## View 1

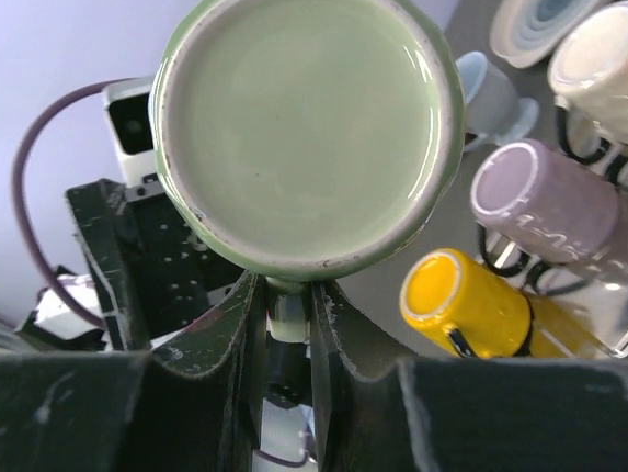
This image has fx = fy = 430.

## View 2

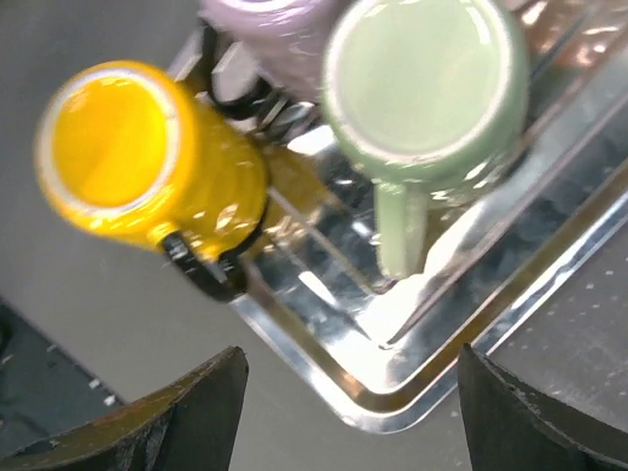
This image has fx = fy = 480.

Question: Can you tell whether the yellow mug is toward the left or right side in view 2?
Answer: Left

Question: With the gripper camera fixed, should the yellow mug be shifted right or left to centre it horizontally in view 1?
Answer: Left

